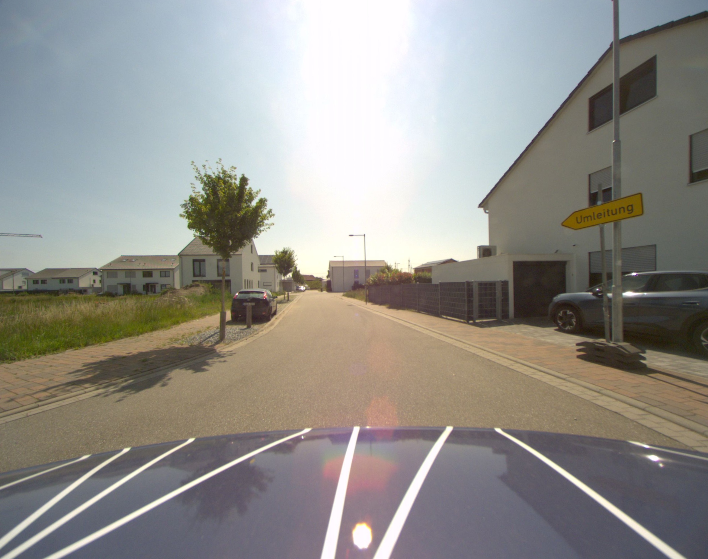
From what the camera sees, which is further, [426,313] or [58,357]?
[426,313]

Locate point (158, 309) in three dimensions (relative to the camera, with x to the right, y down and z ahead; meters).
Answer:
(-10.35, 1.64, 14.67)

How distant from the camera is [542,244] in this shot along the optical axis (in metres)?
11.9

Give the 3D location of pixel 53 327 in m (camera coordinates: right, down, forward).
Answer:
(-9.38, 1.51, 8.66)

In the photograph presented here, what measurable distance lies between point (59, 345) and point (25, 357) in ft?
2.31

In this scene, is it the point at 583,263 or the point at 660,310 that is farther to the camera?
the point at 583,263

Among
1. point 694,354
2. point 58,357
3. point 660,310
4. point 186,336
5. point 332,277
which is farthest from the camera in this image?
point 332,277

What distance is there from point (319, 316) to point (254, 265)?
3311 cm

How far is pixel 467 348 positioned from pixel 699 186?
25.0 feet

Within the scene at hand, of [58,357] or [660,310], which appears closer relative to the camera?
[660,310]

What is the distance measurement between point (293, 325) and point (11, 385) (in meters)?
7.99

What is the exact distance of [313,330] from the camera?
34.5 ft

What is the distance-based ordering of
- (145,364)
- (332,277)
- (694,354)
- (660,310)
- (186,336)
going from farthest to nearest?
(332,277)
(186,336)
(145,364)
(660,310)
(694,354)

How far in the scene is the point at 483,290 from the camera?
9734 mm

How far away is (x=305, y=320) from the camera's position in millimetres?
13608

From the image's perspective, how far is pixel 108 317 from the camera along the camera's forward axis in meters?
10.2

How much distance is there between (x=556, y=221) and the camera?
11329 millimetres

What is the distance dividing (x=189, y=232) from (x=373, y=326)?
727 centimetres

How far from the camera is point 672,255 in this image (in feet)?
25.4

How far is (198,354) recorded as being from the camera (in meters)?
7.09

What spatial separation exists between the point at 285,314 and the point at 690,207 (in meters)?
16.5

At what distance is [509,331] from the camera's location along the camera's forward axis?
8.33 m

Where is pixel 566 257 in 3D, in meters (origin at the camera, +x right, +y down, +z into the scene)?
(8.05, -0.80, 10.35)
